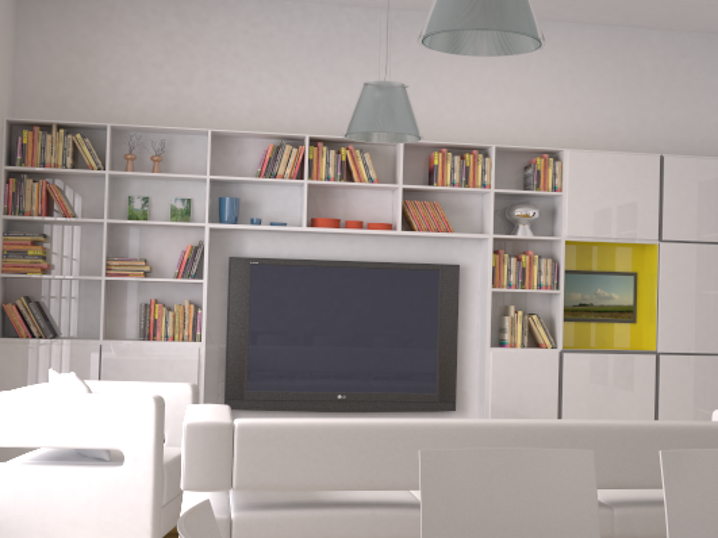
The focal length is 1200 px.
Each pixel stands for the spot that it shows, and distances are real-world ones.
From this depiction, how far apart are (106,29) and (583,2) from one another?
3.39m

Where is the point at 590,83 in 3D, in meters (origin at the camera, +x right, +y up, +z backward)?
(1.77, 1.43, -9.08)

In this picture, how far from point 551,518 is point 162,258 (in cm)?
584

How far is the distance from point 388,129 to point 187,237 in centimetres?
248

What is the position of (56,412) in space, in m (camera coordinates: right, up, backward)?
(-1.42, -0.68, -5.81)

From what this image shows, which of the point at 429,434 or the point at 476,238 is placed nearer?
the point at 429,434

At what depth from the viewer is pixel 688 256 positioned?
8733mm

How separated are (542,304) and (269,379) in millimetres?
2093

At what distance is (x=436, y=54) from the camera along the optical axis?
29.3ft

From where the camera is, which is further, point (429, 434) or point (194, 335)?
point (194, 335)

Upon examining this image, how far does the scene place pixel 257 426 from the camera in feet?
14.9

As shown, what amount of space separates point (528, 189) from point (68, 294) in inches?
131

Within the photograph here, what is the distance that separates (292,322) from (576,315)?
213 centimetres

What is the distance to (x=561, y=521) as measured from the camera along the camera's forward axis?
3096 mm

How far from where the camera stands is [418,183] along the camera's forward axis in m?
8.81

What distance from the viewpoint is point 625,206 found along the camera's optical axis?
868 cm

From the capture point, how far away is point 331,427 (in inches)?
180

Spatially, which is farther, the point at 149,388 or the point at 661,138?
the point at 661,138

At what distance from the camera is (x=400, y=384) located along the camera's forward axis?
8.67 m

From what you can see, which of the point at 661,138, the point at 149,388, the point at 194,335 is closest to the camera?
the point at 149,388

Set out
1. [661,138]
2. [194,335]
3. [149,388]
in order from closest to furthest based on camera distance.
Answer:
[149,388], [194,335], [661,138]

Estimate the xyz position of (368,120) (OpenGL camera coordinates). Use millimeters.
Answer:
(55, 818, -6645)

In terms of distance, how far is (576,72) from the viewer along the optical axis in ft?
29.8
